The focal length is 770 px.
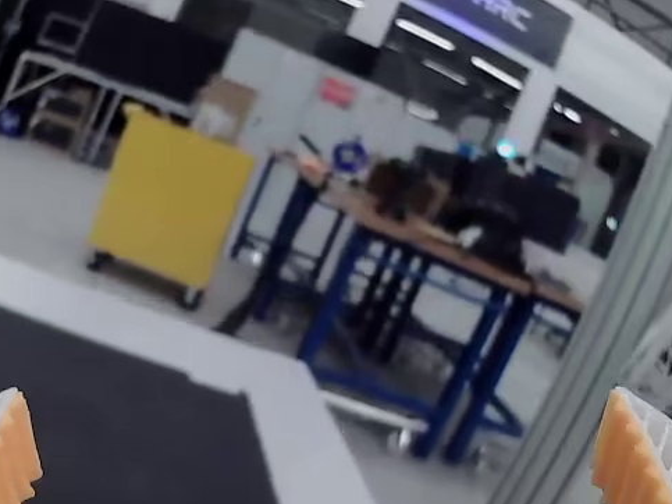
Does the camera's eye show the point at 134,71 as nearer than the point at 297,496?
No

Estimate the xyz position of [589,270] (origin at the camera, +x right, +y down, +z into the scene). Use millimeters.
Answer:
(1152, 74, 3316)

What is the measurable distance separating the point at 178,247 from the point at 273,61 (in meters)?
3.18

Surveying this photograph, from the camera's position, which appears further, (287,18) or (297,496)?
(287,18)

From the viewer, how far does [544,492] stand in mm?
1046

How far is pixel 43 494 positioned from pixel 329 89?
6.61 m

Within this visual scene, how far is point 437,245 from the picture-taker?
3314mm

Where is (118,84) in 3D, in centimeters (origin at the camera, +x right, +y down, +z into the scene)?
(-204.2, -161.7, 688.7)

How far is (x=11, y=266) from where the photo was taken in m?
1.07

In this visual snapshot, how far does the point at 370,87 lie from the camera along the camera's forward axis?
6.94 meters

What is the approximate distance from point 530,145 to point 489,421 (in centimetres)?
375.6

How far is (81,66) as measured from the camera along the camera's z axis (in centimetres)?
684.6

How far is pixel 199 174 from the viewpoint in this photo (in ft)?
13.78

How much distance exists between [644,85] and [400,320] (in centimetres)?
388.9

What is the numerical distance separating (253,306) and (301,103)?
281.6 centimetres

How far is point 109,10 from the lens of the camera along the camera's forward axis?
6806mm

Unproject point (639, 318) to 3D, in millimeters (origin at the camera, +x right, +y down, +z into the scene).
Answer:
(423, 87, 986)

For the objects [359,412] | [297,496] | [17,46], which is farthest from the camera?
[17,46]

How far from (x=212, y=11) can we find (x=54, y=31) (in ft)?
5.20

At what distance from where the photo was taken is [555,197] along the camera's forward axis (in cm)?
369.5

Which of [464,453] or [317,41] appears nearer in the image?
[464,453]

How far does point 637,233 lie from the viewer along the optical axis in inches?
39.42

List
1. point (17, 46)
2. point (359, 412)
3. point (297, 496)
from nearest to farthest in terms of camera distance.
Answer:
1. point (297, 496)
2. point (359, 412)
3. point (17, 46)
